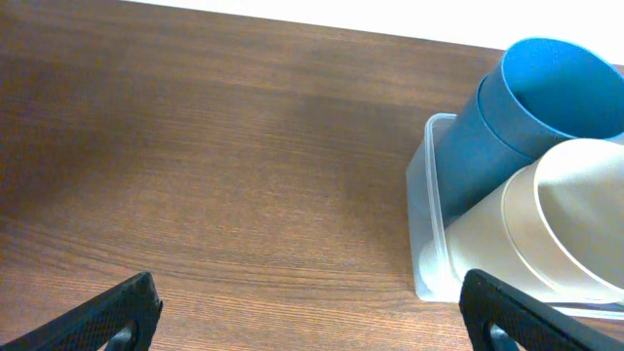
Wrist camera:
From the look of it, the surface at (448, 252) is 11.3 in from the camera.
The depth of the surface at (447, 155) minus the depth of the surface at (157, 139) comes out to -4.3 in.
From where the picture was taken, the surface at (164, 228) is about 13.8 in away.
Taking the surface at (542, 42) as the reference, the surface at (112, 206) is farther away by 4.8 in.
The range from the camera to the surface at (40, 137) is 15.3 in.
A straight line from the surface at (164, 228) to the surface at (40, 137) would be 8.1 in long.
